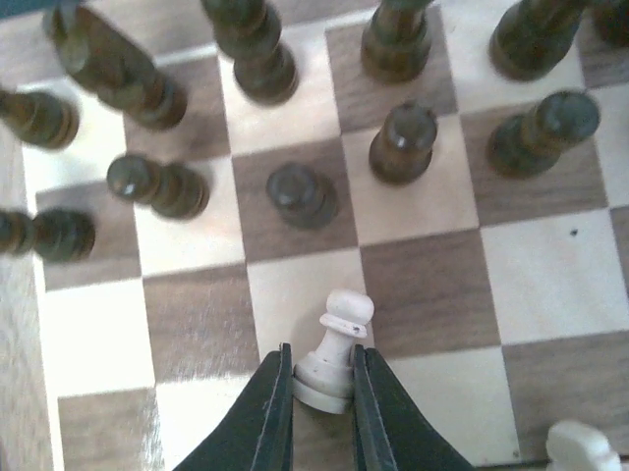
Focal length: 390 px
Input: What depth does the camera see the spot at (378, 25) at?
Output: About 8.6 centimetres.
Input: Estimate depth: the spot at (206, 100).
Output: Looks like 10.7 centimetres.
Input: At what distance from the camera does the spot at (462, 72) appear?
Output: It's roughly 9.9 centimetres from the lens.
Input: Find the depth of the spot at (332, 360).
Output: It's 8.8 centimetres away.
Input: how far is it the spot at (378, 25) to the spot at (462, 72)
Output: I get 2.7 centimetres.
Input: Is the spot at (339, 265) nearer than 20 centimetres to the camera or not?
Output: Yes
